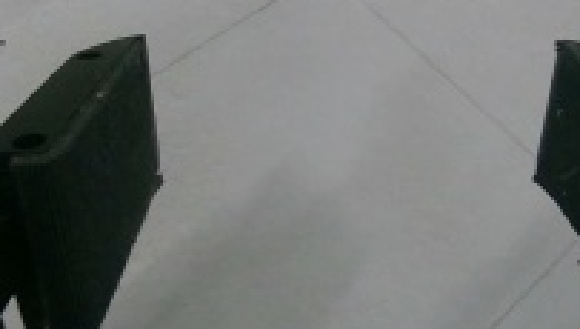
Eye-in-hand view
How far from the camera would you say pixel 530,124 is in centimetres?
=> 14.6 centimeters
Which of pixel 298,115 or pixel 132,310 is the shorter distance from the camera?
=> pixel 132,310
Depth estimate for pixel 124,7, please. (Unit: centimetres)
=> 15.9 centimeters
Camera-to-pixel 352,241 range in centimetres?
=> 13.3 centimeters
